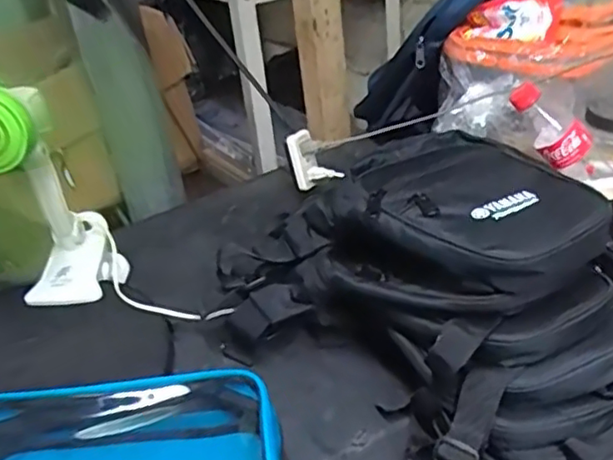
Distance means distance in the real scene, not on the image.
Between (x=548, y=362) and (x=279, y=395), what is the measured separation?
0.872 feet

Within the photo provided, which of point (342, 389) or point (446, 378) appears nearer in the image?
point (446, 378)

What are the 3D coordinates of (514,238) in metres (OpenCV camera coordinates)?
(0.161, 0.007, 0.481)

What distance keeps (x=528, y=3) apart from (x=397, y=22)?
31.30 inches

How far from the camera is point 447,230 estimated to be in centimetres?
50.7

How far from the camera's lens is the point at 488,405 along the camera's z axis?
47.0cm

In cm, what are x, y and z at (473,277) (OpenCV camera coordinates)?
(12.9, 3.7, 48.3)

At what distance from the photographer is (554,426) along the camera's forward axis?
1.528ft

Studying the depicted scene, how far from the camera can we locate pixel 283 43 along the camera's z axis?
6.592 feet

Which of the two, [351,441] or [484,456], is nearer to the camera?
[484,456]

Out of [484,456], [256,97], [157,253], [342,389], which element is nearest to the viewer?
[484,456]

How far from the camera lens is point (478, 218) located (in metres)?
0.512

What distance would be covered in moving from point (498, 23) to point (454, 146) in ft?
0.989

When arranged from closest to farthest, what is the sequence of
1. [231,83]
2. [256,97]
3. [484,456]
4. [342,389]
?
[484,456]
[342,389]
[256,97]
[231,83]

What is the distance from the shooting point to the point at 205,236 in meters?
0.919

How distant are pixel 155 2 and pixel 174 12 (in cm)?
9.1

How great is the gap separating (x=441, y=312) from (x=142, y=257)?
1.508ft

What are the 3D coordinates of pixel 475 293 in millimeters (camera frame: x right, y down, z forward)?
(133, 50, 490)

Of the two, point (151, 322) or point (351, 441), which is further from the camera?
point (151, 322)

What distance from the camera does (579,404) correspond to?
469 mm

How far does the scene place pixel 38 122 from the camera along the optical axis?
2.237 ft

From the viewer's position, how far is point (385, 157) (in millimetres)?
647

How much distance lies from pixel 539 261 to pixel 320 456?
254mm
